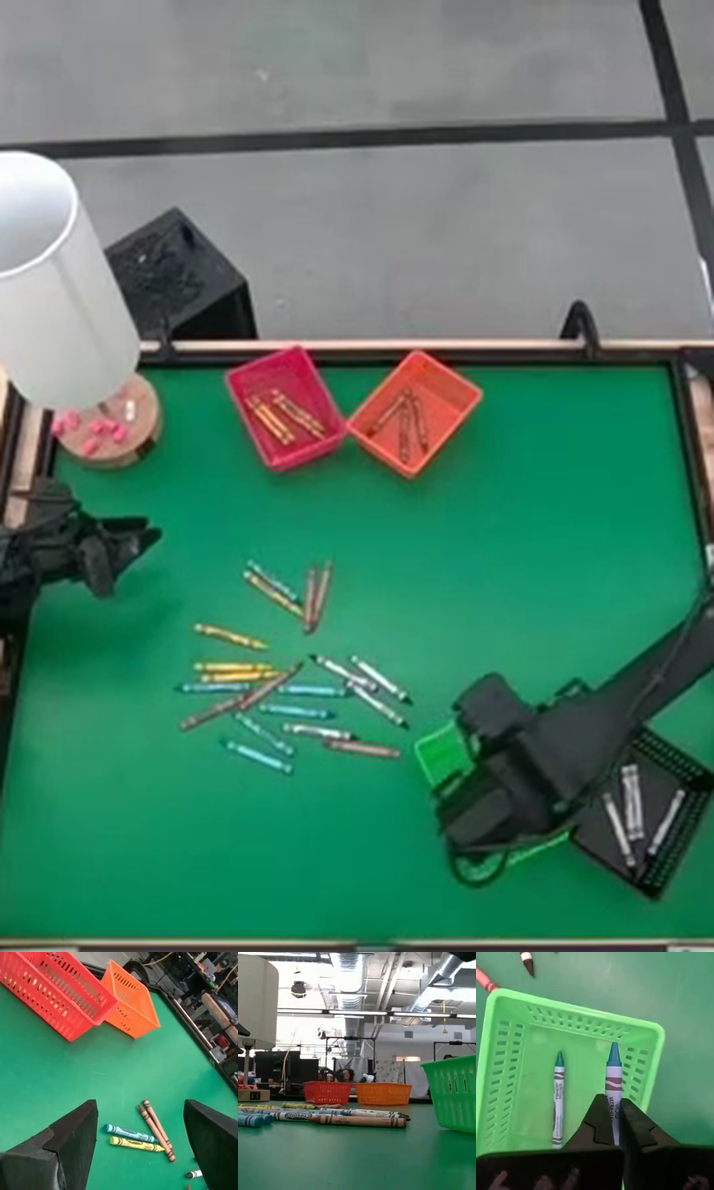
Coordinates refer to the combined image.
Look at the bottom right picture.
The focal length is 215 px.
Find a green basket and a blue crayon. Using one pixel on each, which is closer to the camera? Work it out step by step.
Green basket: pixel (506, 1051), depth ≈ 15.3 cm
Blue crayon: pixel (613, 1087), depth ≈ 10.6 cm
Comparison: 10.6 < 15.3
Closer: blue crayon
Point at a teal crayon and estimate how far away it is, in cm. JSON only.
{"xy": [558, 1101], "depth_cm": 18.5}
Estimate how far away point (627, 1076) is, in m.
0.174
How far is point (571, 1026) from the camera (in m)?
0.170
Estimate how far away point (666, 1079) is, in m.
0.198
